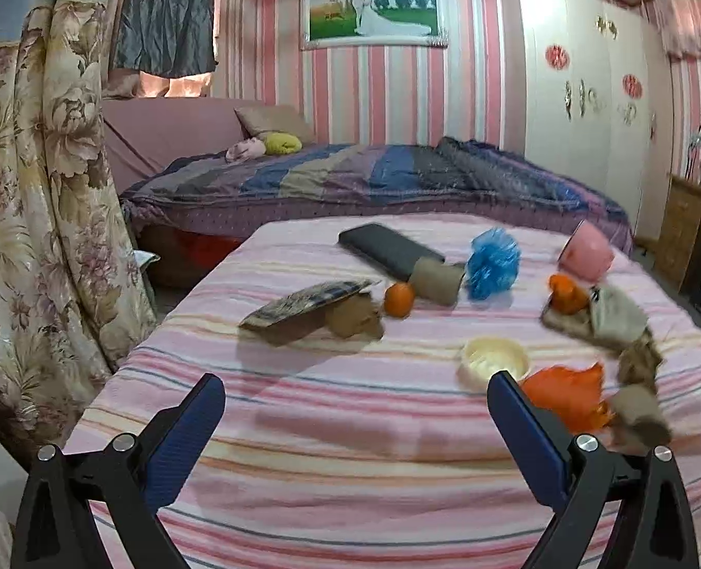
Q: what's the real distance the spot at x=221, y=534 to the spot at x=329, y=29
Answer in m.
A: 3.28 m
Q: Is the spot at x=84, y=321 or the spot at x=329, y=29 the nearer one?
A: the spot at x=84, y=321
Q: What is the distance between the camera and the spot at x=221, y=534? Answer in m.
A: 0.13 m
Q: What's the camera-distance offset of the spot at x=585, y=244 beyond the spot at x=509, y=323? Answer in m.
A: 0.06 m
